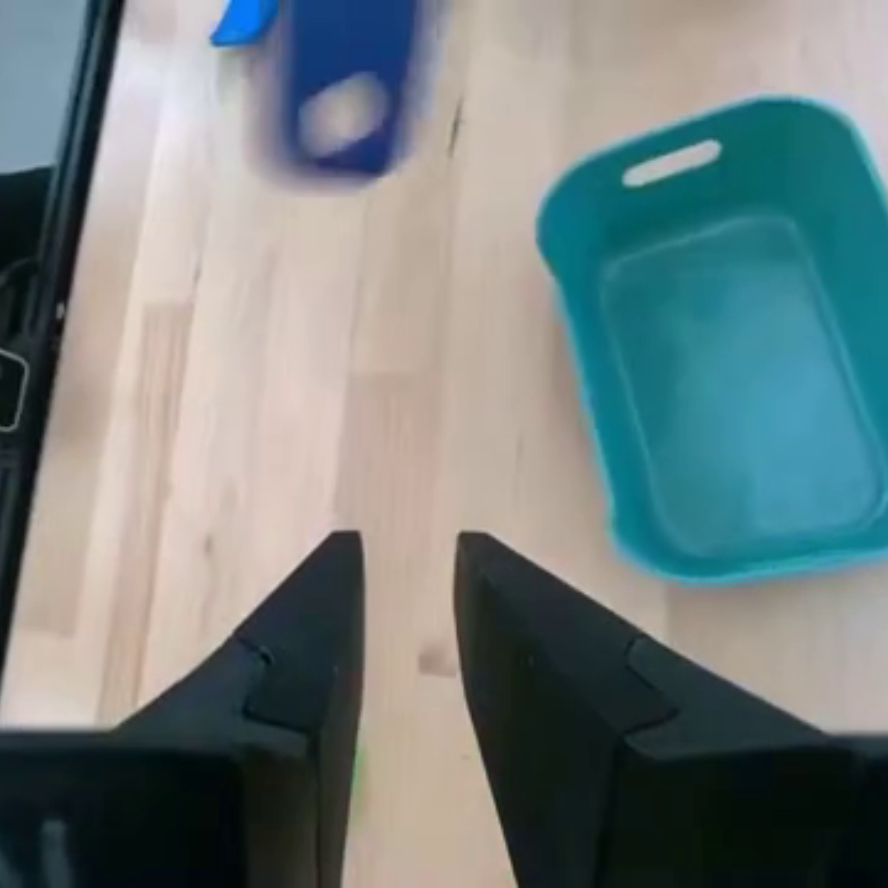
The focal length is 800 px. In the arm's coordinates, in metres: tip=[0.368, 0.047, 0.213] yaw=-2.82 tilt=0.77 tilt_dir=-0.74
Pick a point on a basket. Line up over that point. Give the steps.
Basket: at (760, 346)
Spot straight below the gripper: (616, 644)
Offset right in the image ≈ 0.063 m
Offset up in the image ≈ 0.108 m
Image right, in the arm's axes = (cos(yaw), sin(yaw)) = (cos(-2.82), sin(-2.82)) = (-0.949, -0.316)
Image up, in the arm's axes = (-sin(yaw), cos(yaw)) = (0.316, -0.949)
Move = offset right × image right + offset up × image up = 0.063 × (-0.949, -0.316) + 0.108 × (0.316, -0.949) = (-0.026, -0.122) m
Target = tip + move = (0.368, 0.047) + (-0.026, -0.122) = (0.342, -0.075) m
Distance to move = √((-0.026)² + (-0.122)²) = 0.125 m
Already lined up (within 0.02 m)? 0.125 ≥ 0.02, so no
